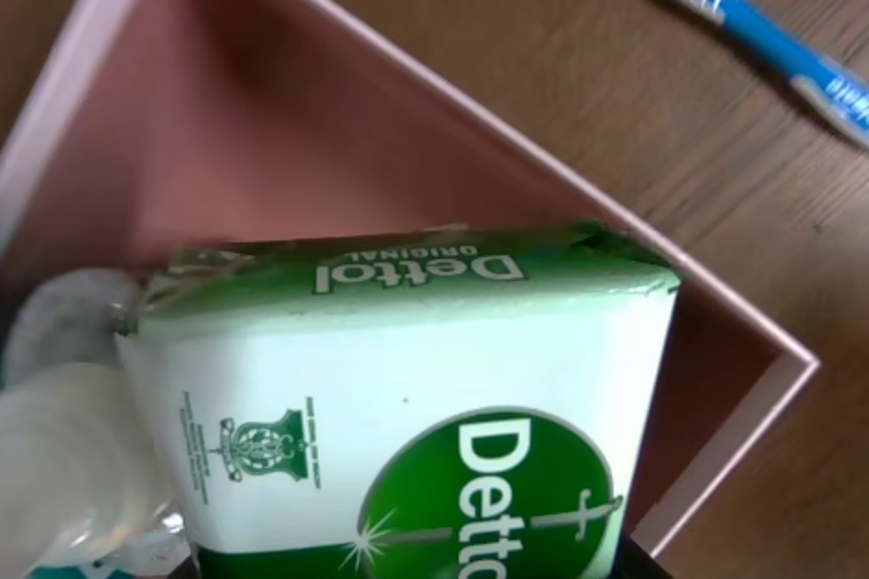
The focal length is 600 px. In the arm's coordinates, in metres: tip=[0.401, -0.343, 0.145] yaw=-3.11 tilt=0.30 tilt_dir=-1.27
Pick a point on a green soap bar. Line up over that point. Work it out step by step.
Green soap bar: at (422, 455)
Where the gripper would land: (416, 541)
Error right in the image ≈ 0.003 m
Error up in the image ≈ 0.026 m
Image right, in the arm's axes = (cos(yaw), sin(yaw)) = (cos(-3.11), sin(-3.11)) = (-1.000, -0.032)
Image up, in the arm's axes = (-sin(yaw), cos(yaw)) = (0.032, -1.000)
Move = error right × image right + error up × image up = 0.003 × (-1.000, -0.032) + 0.026 × (0.032, -1.000) = (-0.002, -0.026) m
New position = tip + move = (0.401, -0.343) + (-0.002, -0.026) = (0.399, -0.369) m
Length of the move = √((-0.002)² + (-0.026)²) = 0.026 m
Already lined up (within 0.02 m)? 0.026 ≥ 0.02, so no
